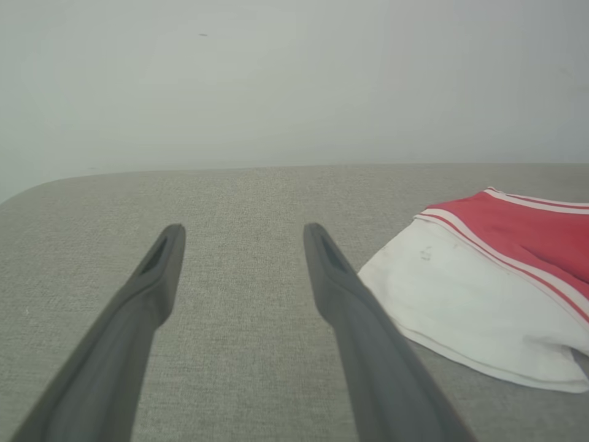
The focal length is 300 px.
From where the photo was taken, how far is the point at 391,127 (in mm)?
566

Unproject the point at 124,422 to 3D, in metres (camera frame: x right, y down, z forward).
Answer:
(-0.036, 0.043, 0.059)

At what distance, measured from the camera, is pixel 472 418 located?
166 mm

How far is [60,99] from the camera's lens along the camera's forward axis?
0.49 metres

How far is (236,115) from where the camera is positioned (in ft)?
1.75

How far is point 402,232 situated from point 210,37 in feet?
1.40

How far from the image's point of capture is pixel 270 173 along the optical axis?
406mm

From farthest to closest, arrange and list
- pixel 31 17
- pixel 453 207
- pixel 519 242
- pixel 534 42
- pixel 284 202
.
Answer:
1. pixel 534 42
2. pixel 31 17
3. pixel 284 202
4. pixel 453 207
5. pixel 519 242

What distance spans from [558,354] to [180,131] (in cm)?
57.0

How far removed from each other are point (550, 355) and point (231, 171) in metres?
0.36

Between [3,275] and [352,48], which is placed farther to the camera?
[352,48]

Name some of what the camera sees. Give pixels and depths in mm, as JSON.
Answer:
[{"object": "garment", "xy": [538, 264], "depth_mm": 215}, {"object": "pale wall", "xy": [257, 79], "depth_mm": 501}]

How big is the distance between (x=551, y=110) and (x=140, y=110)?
74.3 centimetres

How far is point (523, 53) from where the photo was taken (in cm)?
51.0

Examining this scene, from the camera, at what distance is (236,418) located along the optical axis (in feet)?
0.52

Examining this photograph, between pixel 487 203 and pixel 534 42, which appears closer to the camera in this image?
pixel 487 203

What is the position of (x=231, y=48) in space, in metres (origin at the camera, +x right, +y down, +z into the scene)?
(-0.103, -0.284, 0.471)

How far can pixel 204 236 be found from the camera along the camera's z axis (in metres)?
0.27
